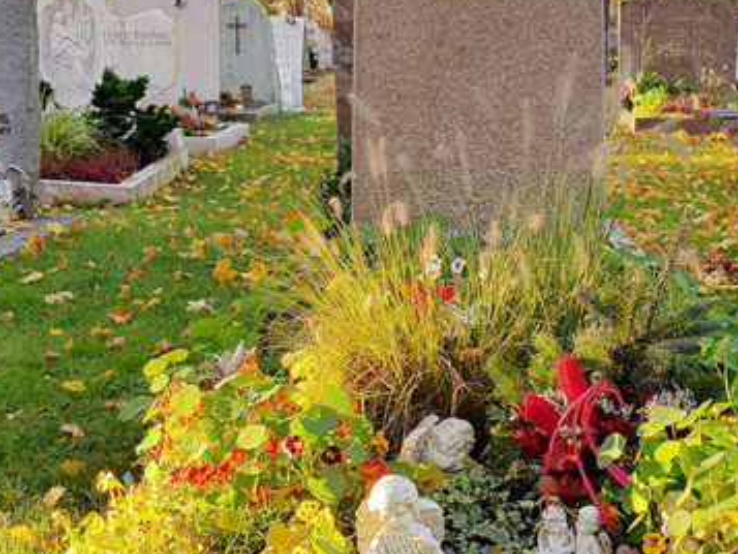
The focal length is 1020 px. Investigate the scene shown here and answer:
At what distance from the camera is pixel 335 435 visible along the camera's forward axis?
2703mm

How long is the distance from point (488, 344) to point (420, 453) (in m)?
0.45

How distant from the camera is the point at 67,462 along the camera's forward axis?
3.65 meters

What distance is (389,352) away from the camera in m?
3.20

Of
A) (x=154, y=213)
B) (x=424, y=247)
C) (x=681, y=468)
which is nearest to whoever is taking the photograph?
(x=681, y=468)

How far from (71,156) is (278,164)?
268 cm

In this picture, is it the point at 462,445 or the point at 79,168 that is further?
the point at 79,168

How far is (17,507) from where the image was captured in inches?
131

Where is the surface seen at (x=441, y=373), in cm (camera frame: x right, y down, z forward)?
(23, 30, 324)

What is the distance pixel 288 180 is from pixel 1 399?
5.95 meters

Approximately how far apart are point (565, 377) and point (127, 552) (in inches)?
47.4

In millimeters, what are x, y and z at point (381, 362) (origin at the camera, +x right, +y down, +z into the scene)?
(44, 266, 3213)

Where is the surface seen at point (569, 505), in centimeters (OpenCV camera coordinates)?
(56, 63, 281)

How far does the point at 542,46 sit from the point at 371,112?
93 cm

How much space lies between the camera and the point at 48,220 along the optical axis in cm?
801

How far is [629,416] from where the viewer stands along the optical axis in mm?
2906

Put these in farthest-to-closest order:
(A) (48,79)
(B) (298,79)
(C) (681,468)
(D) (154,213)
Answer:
(B) (298,79) → (A) (48,79) → (D) (154,213) → (C) (681,468)

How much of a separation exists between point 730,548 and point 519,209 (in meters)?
2.49

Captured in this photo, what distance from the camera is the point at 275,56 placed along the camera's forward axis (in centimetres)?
1931

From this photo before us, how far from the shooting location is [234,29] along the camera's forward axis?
18465 millimetres

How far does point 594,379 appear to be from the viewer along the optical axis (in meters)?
2.89

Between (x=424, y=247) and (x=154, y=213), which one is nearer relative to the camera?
(x=424, y=247)
